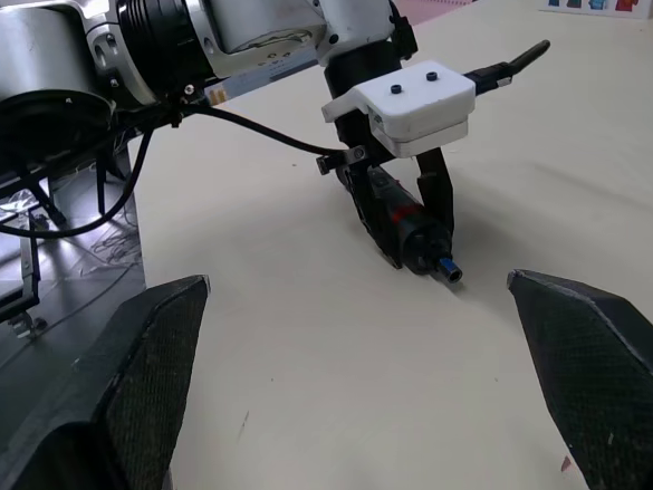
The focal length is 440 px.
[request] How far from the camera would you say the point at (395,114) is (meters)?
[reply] I'd say 0.214 meters.
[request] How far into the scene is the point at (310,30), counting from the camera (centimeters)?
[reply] 25.9 centimeters, roughly.
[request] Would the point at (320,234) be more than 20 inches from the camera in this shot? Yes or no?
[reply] No
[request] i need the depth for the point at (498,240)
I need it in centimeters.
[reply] It's 31.6 centimeters away.
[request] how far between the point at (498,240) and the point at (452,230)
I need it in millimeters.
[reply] approx 36 millimeters
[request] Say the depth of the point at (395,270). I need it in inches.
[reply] Roughly 12.5 inches from the viewpoint.
